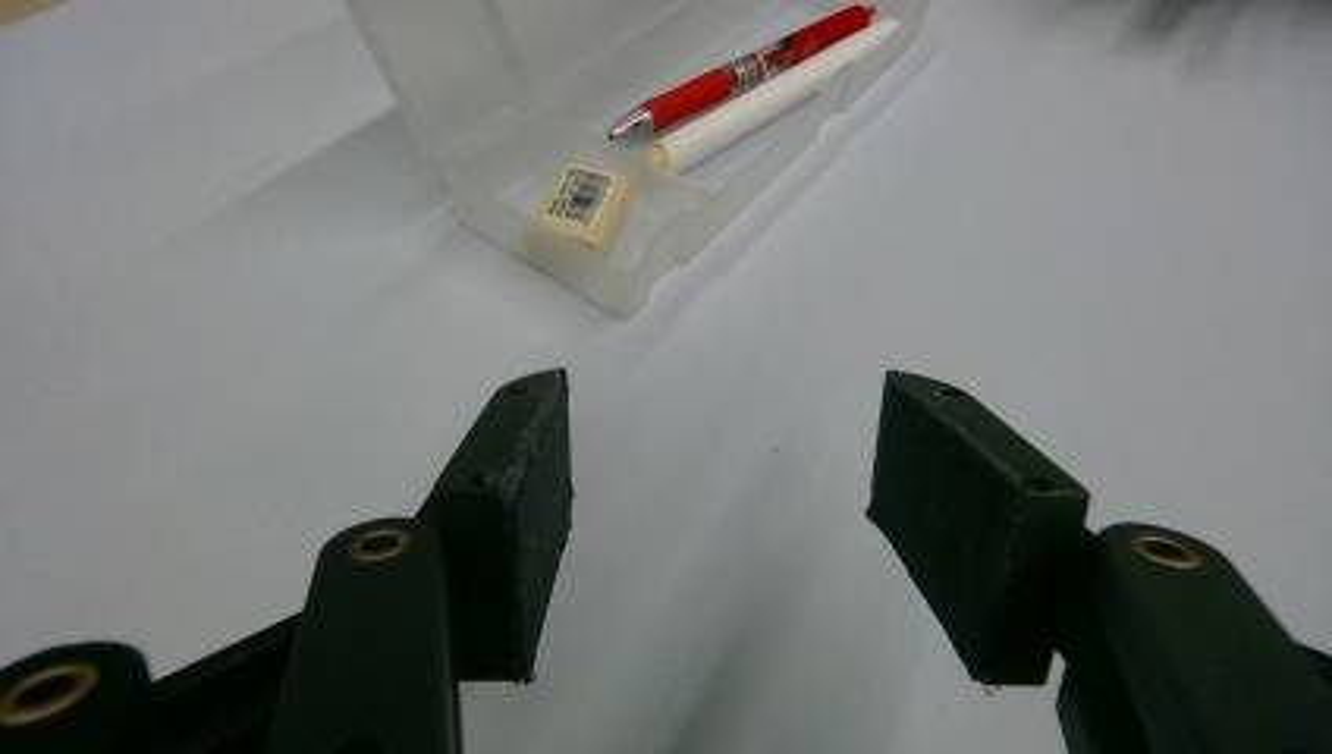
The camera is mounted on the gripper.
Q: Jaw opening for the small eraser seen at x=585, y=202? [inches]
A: around 1 in
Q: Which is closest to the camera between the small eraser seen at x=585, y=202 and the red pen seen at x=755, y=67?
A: the small eraser
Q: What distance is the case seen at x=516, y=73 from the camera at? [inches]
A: around 9 in
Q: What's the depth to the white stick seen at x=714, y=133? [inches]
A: around 9 in
